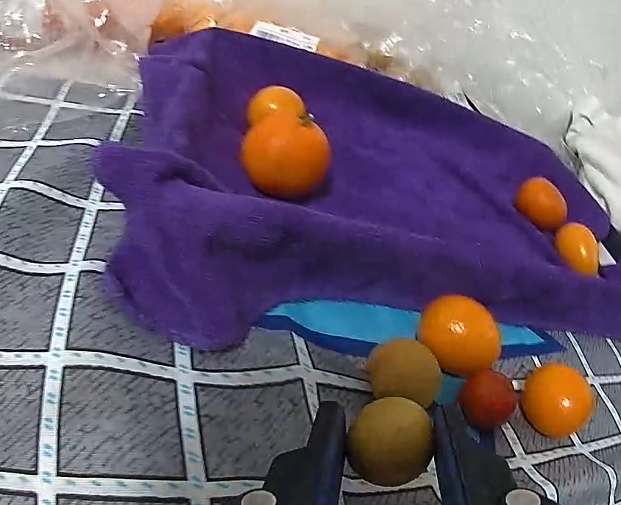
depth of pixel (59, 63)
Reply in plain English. The distance from the camera to pixel (59, 63) is 228 millimetres.
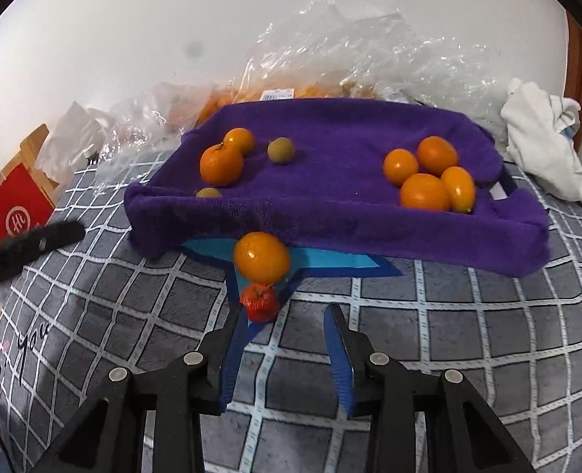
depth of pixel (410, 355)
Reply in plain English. The distance from the camera to pixel (410, 355) is 117 millimetres.
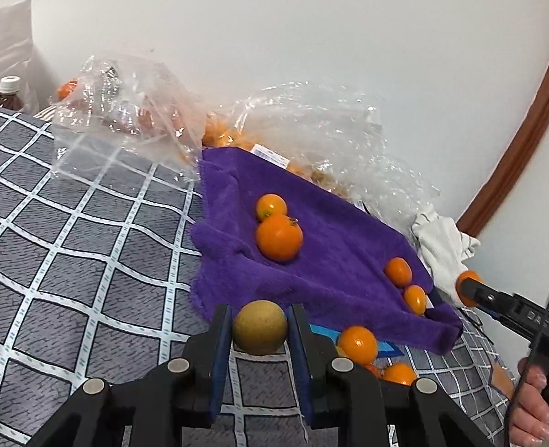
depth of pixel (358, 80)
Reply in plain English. The distance from the camera to pixel (358, 80) is 458 millimetres.
